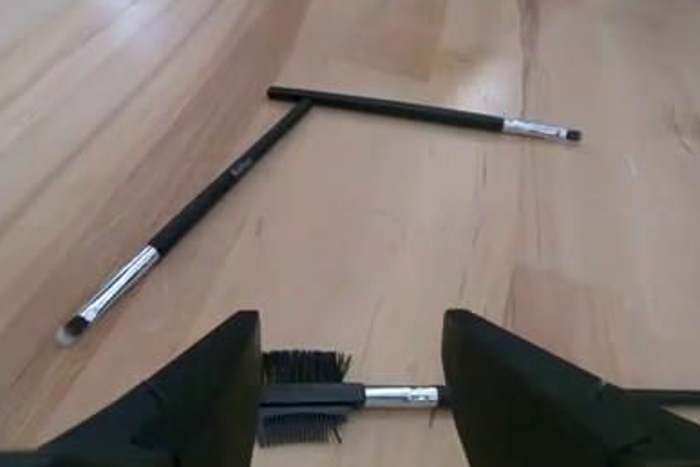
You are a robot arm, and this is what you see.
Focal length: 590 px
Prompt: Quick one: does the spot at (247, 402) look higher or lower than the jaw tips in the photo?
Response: In the photo, the spot at (247, 402) appears lower than the jaw tips.

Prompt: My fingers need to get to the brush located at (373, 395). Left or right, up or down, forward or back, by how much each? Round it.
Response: Roughly 1 cm to the right, 4 cm down and 4 cm forward.

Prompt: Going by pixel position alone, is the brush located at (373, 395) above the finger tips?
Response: No.

